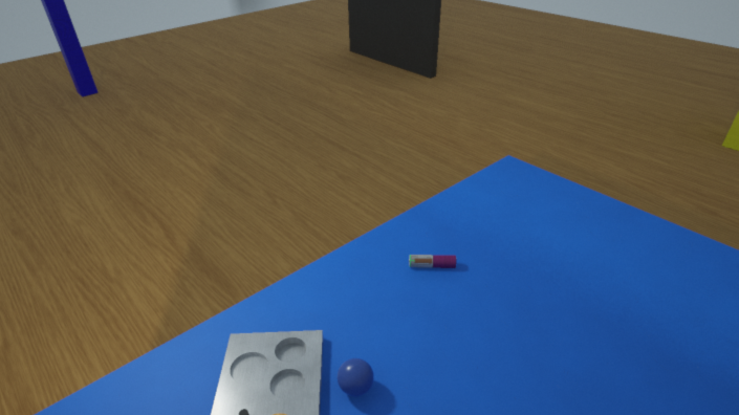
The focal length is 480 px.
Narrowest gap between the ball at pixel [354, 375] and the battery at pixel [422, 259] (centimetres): 18.8
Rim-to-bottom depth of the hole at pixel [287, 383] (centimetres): 0.8
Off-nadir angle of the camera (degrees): 56
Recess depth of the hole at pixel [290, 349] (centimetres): 1.1
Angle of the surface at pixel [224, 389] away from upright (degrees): 90
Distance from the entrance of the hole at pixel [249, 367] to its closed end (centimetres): 0.5
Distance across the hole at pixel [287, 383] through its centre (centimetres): 3.8
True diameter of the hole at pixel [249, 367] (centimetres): 4.3
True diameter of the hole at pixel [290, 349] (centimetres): 3.7
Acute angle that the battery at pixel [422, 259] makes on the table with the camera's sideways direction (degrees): 3
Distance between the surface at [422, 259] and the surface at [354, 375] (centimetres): 22.8
